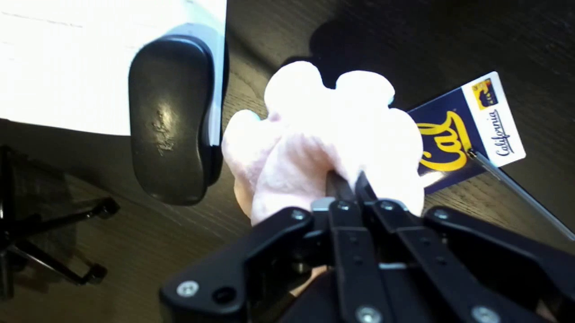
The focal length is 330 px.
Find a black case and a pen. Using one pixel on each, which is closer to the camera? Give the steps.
Black case: at (173, 121), depth ≈ 30.3 cm
Pen: at (520, 193), depth ≈ 33.8 cm
Compare the depths: 30.3 < 33.8
Closer to the camera: black case
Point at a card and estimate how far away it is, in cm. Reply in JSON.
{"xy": [465, 130], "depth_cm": 31.6}
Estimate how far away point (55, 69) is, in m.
0.328
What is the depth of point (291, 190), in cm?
17.2
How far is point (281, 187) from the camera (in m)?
0.173
